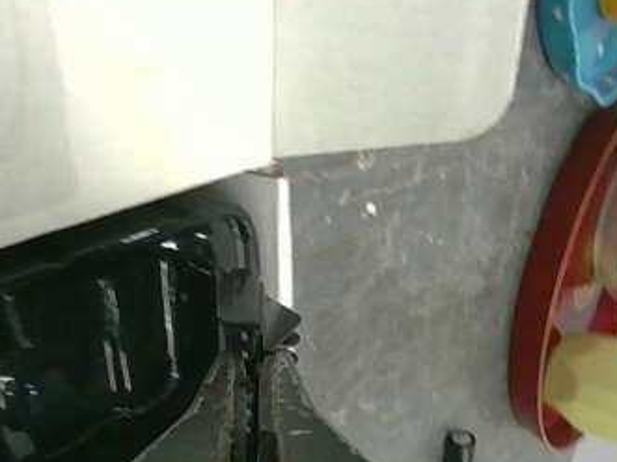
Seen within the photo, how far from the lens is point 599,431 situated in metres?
0.551

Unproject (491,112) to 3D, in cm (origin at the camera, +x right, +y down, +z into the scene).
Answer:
(4.0, -2.6, 16.6)

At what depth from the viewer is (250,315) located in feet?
0.486

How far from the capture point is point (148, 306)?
0.171 metres

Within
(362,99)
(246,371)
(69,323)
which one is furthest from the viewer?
(362,99)

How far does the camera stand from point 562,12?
406 mm

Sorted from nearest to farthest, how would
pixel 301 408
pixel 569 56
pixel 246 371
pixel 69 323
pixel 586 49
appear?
pixel 301 408 → pixel 246 371 → pixel 69 323 → pixel 569 56 → pixel 586 49

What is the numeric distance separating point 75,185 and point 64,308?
0.035 m

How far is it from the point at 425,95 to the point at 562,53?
29.0 cm

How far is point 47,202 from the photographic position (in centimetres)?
13.0

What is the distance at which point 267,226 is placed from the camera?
183 millimetres

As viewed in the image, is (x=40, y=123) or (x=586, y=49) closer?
(x=40, y=123)

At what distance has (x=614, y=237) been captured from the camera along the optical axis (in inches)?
22.46

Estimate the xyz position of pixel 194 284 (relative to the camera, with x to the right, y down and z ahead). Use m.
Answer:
(-0.027, 0.013, 0.173)

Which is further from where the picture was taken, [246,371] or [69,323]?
[69,323]

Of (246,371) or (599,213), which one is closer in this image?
(246,371)

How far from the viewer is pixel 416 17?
0.553 feet

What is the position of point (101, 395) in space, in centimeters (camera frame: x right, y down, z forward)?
(-4.9, 3.9, 16.9)

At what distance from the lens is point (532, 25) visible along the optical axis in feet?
1.377

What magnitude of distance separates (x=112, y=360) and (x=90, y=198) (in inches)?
1.93

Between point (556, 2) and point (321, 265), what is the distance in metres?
0.209

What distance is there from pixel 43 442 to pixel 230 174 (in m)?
0.074
